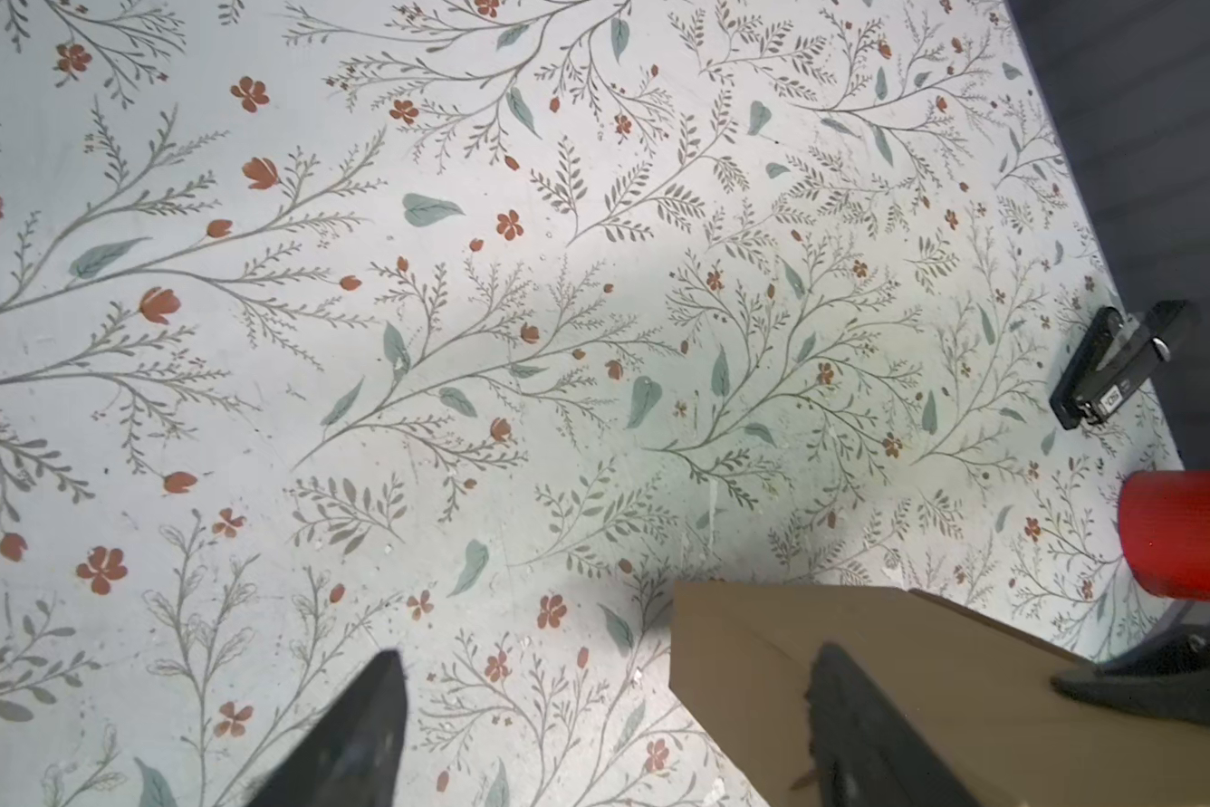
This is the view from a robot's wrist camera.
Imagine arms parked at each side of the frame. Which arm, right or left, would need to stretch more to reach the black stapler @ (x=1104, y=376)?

Left

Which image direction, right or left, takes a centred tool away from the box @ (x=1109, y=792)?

Left

